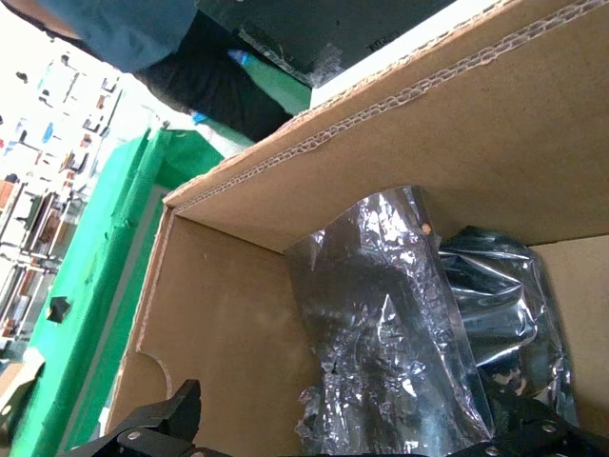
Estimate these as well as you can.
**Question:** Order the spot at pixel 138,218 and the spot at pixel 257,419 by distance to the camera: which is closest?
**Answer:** spot at pixel 257,419

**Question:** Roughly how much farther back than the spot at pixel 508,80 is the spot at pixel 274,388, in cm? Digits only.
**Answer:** 15.3

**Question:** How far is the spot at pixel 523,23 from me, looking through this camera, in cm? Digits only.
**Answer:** 9.3

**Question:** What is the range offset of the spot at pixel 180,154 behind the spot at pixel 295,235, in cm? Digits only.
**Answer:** 77.0

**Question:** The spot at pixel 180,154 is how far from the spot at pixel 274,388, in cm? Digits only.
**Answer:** 87.1

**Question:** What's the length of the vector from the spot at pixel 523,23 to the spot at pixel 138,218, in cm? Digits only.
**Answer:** 97.4

